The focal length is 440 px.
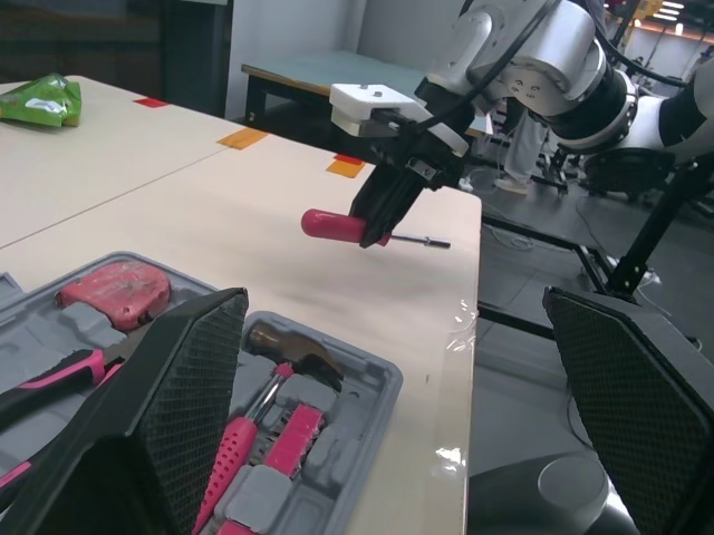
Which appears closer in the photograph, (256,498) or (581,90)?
(256,498)

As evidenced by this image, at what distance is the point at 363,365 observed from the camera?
304mm

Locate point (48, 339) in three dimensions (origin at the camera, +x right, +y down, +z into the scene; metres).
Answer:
(-0.192, 0.046, 0.266)

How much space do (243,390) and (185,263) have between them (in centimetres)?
16.5

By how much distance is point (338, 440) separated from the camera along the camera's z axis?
252 millimetres

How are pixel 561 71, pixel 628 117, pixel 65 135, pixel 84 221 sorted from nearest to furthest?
pixel 561 71, pixel 628 117, pixel 84 221, pixel 65 135

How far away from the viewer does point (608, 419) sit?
7.7cm

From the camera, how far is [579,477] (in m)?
0.356

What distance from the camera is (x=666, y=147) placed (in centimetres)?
34.5

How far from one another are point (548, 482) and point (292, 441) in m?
0.248

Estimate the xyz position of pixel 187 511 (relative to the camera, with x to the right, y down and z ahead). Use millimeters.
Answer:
(-27, 39, 68)

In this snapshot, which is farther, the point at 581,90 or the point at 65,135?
the point at 65,135

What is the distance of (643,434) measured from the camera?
6.8 centimetres

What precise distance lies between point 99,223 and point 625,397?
17.72 inches

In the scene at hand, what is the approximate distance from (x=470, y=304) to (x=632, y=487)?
0.368m

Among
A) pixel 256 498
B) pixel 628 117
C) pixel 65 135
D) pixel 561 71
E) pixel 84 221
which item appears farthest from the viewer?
pixel 65 135

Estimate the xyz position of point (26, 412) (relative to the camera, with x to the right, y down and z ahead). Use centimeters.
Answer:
(-17.1, 7.6, 22.0)

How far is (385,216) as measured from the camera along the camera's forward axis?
356mm

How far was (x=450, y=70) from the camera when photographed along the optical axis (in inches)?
12.77

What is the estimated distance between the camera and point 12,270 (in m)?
0.328

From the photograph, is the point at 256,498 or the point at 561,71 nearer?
the point at 256,498

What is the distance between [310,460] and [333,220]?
0.590 ft

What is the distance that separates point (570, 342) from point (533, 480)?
0.345 m
